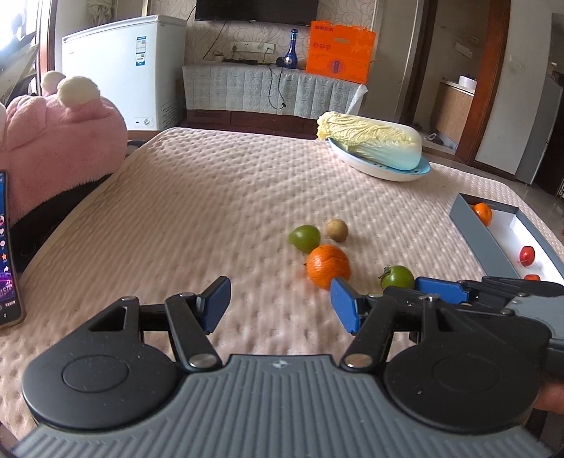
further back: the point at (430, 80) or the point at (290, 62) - The point at (430, 80).
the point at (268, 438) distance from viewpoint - 1.4 inches.
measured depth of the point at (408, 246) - 11.2 inches.
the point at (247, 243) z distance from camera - 10.1 inches.
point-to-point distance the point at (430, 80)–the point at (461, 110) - 27.6 inches.
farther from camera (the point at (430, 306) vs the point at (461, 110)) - The point at (461, 110).
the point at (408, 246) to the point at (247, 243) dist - 7.3 inches.
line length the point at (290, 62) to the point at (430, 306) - 77.1 inches.
